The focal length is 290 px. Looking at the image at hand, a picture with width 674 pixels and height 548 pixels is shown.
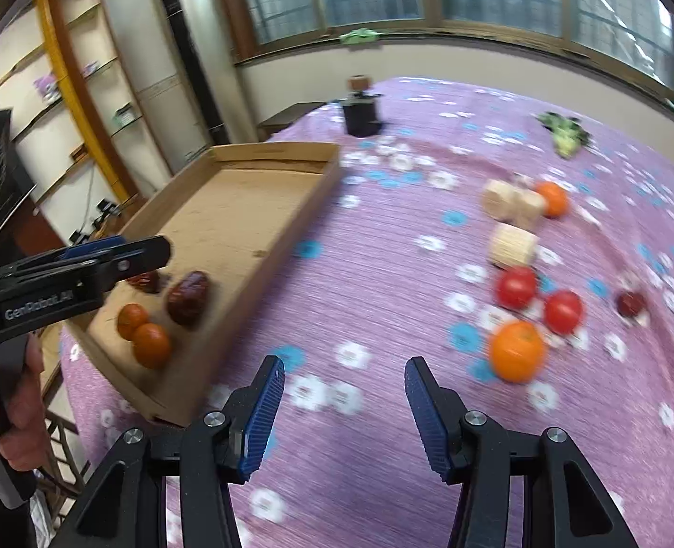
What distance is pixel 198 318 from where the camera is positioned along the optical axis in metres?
0.213

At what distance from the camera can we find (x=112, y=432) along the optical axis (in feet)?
0.496

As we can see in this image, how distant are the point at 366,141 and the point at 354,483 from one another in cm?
36.0

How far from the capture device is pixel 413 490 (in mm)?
115

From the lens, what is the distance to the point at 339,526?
0.350 feet

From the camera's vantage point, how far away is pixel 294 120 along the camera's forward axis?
135.6cm

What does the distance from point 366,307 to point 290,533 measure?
0.500ft

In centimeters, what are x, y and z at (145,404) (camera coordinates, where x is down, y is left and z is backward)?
(7.7, 11.7, -13.6)

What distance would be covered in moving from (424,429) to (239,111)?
6.792 ft

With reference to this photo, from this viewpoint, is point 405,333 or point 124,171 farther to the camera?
point 124,171

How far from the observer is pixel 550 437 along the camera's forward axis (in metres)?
0.057

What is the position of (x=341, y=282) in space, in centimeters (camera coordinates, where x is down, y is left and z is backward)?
(0.6, -0.3, -21.8)

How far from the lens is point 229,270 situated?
0.243 meters

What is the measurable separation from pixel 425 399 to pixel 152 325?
0.198 m

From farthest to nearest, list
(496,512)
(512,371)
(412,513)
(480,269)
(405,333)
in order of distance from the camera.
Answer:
(480,269), (405,333), (512,371), (412,513), (496,512)

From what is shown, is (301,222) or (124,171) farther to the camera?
(124,171)

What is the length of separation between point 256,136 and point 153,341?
211.0cm

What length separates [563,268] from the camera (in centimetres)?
18.2

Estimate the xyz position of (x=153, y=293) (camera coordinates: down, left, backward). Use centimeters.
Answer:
(1.6, 17.7, -23.9)

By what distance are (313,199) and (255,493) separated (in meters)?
0.230

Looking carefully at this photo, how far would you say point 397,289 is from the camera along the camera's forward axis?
203 mm

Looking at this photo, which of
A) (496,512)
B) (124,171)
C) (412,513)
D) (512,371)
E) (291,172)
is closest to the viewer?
(496,512)

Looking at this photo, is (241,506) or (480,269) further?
(480,269)
